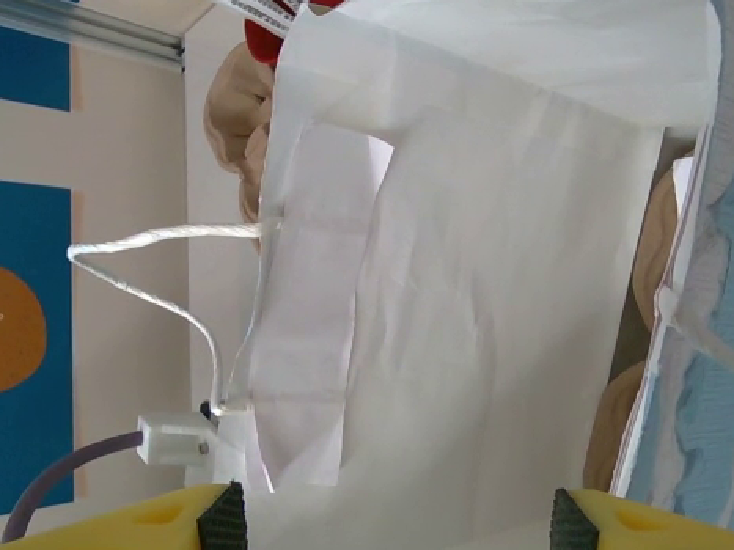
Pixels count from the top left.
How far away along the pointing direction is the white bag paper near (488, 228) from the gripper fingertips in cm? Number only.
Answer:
17.8
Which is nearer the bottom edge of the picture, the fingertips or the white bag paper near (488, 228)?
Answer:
the fingertips
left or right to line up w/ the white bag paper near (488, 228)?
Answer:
right
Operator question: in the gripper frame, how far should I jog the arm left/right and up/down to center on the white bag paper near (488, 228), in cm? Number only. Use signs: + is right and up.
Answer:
(3.8, -2.1)
